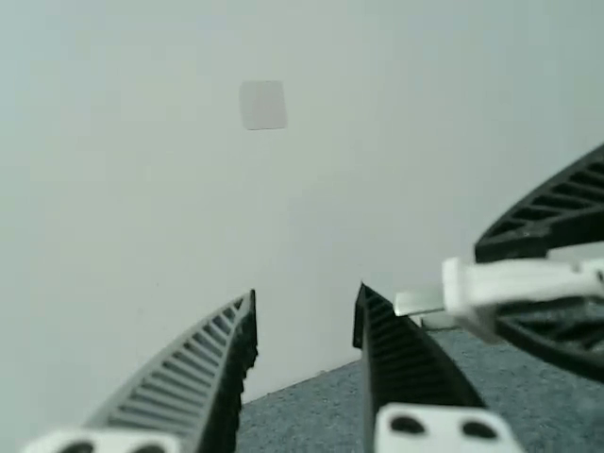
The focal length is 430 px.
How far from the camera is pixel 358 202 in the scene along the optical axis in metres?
0.56

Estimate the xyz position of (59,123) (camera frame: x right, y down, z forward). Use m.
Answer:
(-0.245, -0.106, 0.437)

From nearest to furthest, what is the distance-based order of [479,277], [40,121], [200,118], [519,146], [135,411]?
[135,411] → [479,277] → [40,121] → [200,118] → [519,146]

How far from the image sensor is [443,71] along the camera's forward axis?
1.972ft

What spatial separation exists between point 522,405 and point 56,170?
54.7 centimetres

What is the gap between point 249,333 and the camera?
11.6cm

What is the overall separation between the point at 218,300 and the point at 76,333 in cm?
15.0

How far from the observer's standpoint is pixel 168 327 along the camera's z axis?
0.48 m

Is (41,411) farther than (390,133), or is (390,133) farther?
(390,133)

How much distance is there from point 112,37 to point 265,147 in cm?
19.9

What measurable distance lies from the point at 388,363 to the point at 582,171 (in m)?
0.07

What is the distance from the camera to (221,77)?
49.6 cm

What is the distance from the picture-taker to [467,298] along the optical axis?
0.347 ft

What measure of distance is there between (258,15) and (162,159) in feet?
0.68

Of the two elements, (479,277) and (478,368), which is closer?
(479,277)

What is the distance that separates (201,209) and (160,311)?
12.4 centimetres

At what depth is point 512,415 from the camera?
17.44 inches

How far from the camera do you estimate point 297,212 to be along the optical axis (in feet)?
1.76

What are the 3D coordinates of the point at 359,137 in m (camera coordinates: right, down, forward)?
(0.078, -0.118, 0.563)

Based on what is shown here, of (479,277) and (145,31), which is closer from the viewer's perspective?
(479,277)

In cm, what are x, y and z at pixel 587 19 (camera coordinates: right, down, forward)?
(46.1, -33.3, 67.8)

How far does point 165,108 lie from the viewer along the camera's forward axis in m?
0.47

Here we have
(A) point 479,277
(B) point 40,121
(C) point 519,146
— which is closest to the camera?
(A) point 479,277
